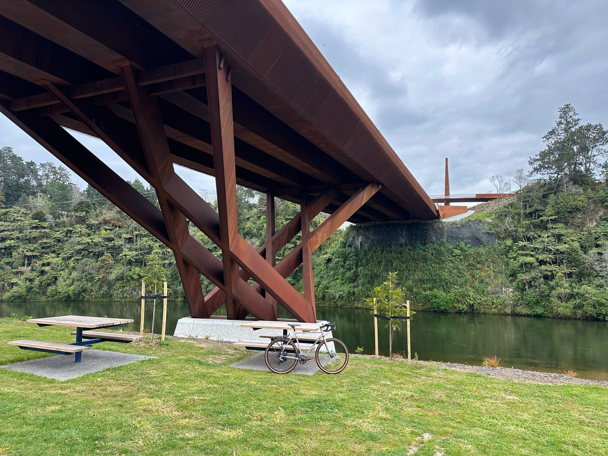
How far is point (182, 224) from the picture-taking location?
856 centimetres

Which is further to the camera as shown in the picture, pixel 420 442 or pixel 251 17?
pixel 251 17

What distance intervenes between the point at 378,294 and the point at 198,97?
5.98 m

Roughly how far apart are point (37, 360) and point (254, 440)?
16.3 ft

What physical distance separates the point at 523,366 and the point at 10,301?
4187 cm

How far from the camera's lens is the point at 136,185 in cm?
6981

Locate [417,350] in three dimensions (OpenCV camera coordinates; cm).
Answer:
(387, 417, 1313)

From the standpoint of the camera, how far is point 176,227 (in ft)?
27.5

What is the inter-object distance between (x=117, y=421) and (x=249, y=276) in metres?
8.06

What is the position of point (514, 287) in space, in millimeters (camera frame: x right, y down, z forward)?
(13768, 3861, 25109)

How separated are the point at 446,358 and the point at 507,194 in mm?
30327

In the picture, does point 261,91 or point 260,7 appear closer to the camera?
point 260,7

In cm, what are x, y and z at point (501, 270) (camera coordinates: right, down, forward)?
(1347, 291, 2623)

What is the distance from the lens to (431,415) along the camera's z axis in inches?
183

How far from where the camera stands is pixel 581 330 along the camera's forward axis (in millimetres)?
17953

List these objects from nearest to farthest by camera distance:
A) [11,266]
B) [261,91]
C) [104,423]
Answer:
[104,423], [261,91], [11,266]

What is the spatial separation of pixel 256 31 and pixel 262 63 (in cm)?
60

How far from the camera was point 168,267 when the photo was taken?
133 ft

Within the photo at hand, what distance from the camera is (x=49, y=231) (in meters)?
45.2

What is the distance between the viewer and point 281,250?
37594 millimetres

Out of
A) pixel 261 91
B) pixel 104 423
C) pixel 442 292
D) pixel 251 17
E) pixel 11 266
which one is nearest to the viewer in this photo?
pixel 104 423

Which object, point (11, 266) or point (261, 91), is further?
point (11, 266)

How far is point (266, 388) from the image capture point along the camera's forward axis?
546cm
